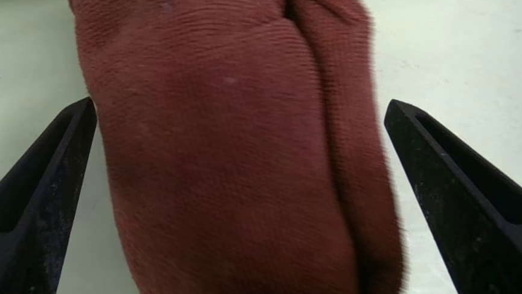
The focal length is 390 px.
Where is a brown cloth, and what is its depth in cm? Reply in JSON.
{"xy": [230, 146], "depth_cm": 8.5}
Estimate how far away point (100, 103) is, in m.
0.10
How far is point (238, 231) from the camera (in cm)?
8.5
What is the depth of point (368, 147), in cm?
10.1
